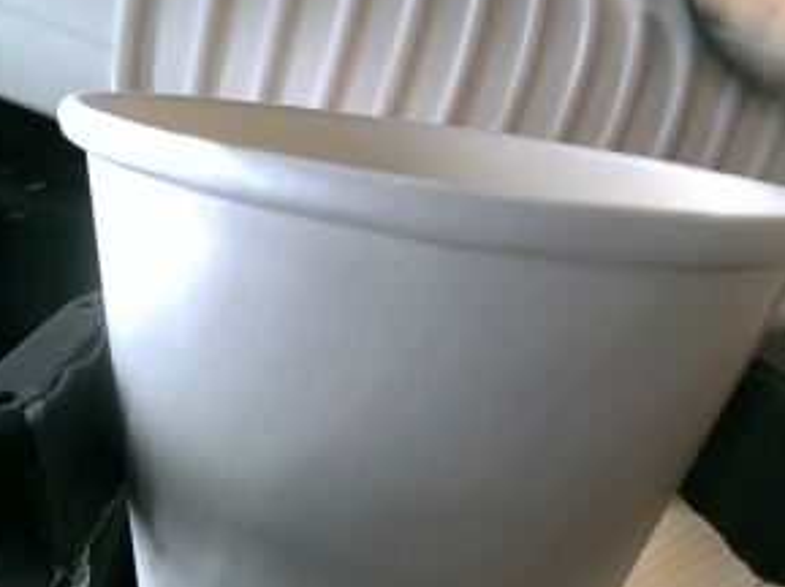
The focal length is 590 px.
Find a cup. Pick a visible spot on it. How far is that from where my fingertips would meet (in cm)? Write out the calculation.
Where the fingertips would meet: pixel (384, 316), depth ≈ 11.2 cm
Cup: pixel (444, 365), depth ≈ 5.0 cm
Forward = object depth − fingertip depth = 5.0 − 11.2 = -6.2 cm
Right of the fingertips ≈ 0.0 cm
Down from the fingertips ≈ 0.1 cm
Straight-line distance = √(forward² + right² + down²) = √((-6.2)² + 0.0² + 0.1²) = 6.2 cm
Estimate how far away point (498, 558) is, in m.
0.061
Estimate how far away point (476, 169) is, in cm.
13.1
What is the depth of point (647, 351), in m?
0.051
